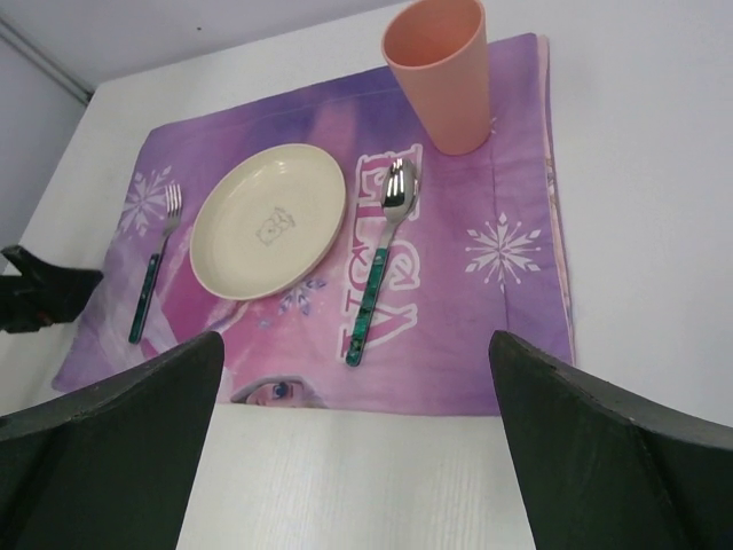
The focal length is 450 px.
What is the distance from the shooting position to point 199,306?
50.7cm

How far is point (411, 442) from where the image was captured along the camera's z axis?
1.178 ft

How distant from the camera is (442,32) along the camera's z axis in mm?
403

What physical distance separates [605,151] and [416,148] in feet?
0.599

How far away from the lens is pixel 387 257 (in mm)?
437

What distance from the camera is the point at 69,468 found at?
0.072m

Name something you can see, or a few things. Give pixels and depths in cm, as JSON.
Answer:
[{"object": "plate", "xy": [269, 221], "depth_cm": 51.7}]

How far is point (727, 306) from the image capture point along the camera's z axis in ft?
1.031

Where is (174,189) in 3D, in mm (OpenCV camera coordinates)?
(-265, -124, 619)

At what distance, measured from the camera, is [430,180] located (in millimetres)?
455

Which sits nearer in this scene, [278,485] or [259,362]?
[278,485]

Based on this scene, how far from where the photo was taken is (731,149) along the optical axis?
36.0 centimetres

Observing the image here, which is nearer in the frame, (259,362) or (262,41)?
(259,362)

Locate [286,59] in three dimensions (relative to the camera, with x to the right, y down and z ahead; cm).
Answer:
(-11.6, -32.0, 64.8)

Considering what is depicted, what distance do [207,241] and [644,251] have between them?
17.54 inches

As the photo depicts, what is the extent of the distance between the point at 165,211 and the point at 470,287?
434mm

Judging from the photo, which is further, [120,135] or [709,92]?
[120,135]

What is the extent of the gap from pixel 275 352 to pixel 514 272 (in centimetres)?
23.7
